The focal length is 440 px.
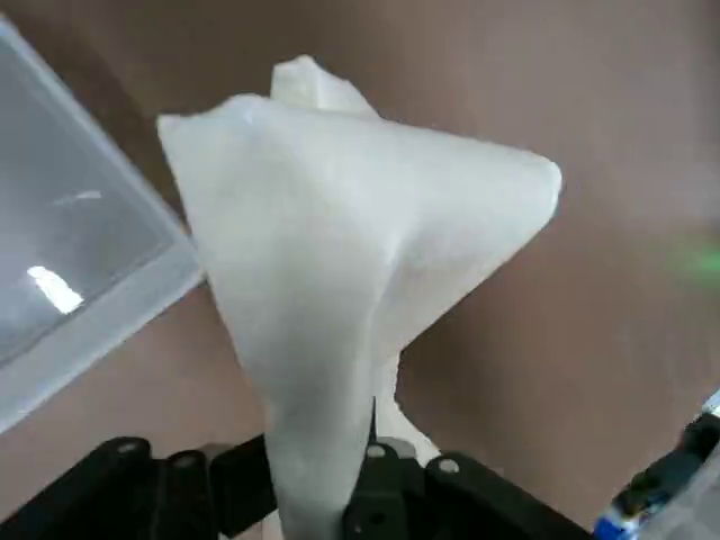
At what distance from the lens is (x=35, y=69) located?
21.2 centimetres

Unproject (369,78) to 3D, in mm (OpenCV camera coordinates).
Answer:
(7, -178, 390)

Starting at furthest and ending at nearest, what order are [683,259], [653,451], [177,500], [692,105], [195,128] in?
[653,451]
[683,259]
[692,105]
[195,128]
[177,500]

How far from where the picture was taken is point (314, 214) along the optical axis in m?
0.14

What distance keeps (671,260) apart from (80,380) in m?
0.77

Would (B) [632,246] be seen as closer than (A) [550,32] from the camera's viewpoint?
No

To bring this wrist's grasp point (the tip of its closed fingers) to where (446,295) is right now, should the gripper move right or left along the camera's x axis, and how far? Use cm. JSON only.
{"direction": "right", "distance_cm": 4.1}

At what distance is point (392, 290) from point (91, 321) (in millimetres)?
254

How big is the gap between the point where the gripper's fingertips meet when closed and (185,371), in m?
0.27

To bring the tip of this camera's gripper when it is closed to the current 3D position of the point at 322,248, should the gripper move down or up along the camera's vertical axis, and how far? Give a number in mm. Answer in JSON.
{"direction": "up", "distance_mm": 59}

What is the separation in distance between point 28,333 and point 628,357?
75.4cm

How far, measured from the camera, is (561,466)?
660mm

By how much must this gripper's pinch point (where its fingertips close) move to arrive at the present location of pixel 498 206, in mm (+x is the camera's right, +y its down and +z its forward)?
(60, -77, 7)

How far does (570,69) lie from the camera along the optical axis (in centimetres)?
48.9

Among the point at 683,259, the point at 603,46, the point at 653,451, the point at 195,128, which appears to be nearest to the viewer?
the point at 195,128

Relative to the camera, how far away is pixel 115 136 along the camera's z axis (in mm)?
313

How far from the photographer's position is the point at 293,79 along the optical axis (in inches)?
5.96

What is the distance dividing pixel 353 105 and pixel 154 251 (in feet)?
0.82

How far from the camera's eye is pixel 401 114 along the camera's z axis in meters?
0.41

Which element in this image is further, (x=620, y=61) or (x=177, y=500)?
(x=620, y=61)

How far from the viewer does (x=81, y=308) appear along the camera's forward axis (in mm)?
332

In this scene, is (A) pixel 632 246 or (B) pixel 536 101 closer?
(B) pixel 536 101

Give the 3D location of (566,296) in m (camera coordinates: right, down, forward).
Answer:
(0.270, 0.027, 0.574)

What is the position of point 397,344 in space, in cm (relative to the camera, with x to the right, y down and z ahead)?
(1.4, 2.7, 17.1)

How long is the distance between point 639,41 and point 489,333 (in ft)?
1.31

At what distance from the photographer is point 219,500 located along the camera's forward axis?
0.08 metres

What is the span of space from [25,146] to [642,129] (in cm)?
66.3
